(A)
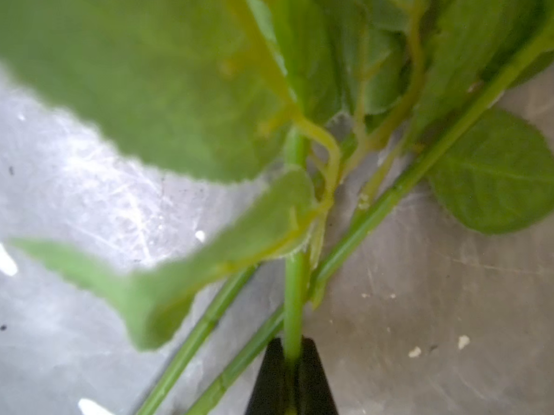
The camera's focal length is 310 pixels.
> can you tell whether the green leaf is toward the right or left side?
right
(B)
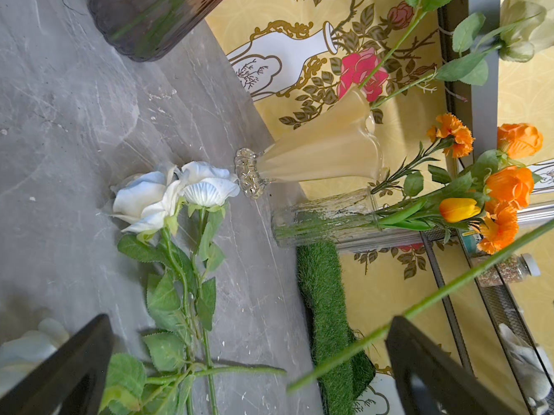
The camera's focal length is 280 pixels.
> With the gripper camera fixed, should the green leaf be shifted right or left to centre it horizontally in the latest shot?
right
